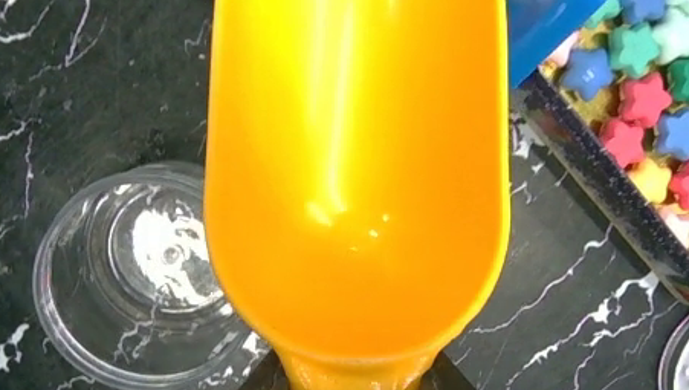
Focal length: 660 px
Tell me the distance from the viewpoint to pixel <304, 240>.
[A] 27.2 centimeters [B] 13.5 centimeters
B
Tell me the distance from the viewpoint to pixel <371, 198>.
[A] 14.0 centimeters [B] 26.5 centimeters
A
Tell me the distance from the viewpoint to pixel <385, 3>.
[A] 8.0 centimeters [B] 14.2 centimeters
B
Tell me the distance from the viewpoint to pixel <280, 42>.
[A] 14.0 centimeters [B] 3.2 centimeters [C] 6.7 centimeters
A
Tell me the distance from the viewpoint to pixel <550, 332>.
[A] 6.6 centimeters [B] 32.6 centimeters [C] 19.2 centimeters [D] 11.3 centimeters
B
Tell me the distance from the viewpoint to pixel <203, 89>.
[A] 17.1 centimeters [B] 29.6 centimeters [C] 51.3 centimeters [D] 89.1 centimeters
B
